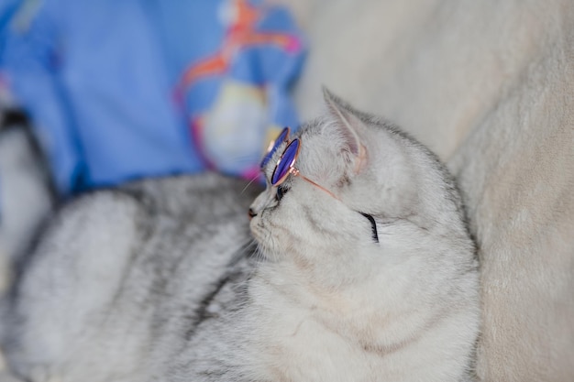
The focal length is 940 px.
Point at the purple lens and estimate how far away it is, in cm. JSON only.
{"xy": [285, 162], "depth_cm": 53.0}
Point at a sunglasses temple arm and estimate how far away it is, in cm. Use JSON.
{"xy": [314, 183], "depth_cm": 52.0}
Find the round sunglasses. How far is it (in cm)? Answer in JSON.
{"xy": [291, 169], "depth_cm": 52.8}
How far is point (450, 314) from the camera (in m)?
0.526
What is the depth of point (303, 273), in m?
0.530
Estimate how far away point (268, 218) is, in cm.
54.1
